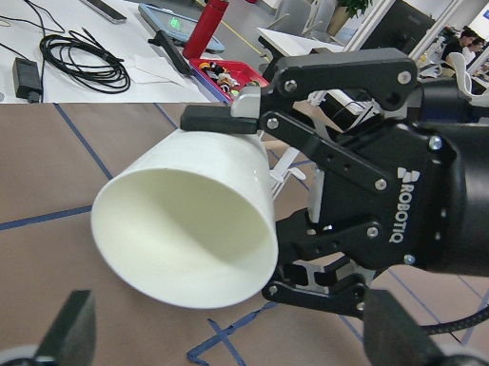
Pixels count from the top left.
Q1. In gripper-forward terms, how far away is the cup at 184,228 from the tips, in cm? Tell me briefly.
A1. To be level with the cup at 184,228, the gripper must still advance 6.9 cm.

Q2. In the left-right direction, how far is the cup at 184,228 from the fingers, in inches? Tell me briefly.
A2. To be in line with the cup at 184,228, the fingertips should slide 0.8 in left.

